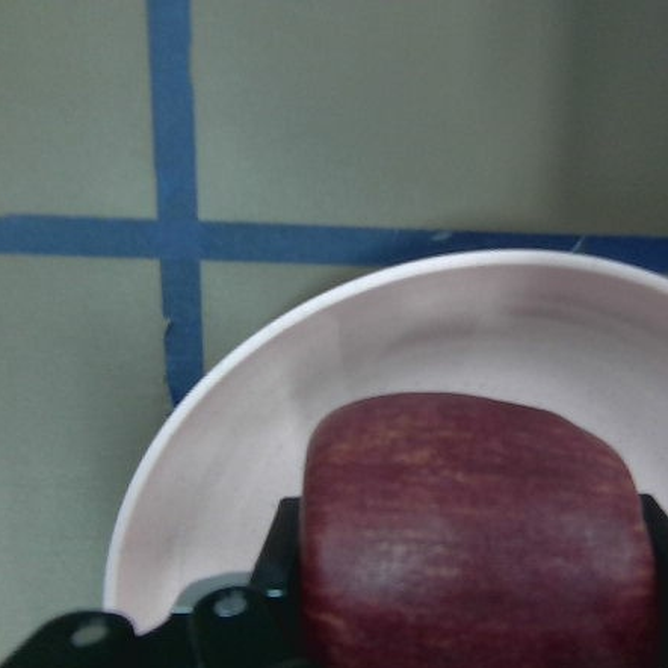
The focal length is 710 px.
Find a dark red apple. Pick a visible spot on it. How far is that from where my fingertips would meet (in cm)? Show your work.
Where the fingertips would meet: pixel (466, 531), depth: about 15.9 cm
Dark red apple: pixel (479, 570), depth: about 11.8 cm
Ahead = object depth - fingertip depth = 11.8 - 15.9 = -4.1 cm
Right of the fingertips: about -0.1 cm
Down from the fingertips: about -0.3 cm
Straight-line distance = sqrt(ahead^2 + right^2 + down^2) = sqrt((-4.1)^2 + (-0.1)^2 + (-0.3)^2) = 4.1 cm
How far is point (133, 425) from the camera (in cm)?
19.2
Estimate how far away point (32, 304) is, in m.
0.180
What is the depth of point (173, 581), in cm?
19.1
